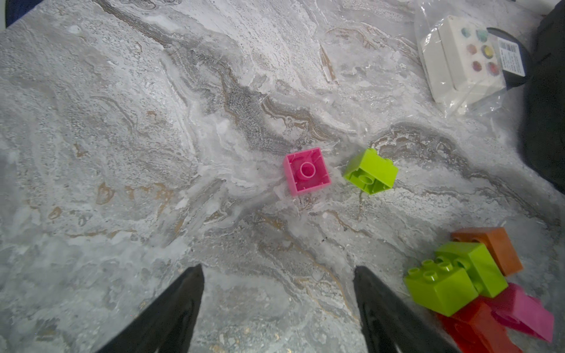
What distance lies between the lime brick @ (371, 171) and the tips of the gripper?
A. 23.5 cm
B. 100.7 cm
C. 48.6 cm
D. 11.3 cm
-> D.
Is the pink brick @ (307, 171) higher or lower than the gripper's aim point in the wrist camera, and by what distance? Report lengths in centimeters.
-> 0.6 cm up
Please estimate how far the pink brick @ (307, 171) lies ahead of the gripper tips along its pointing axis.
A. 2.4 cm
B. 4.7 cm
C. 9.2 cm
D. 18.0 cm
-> C.
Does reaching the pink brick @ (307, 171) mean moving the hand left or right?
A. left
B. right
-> B.
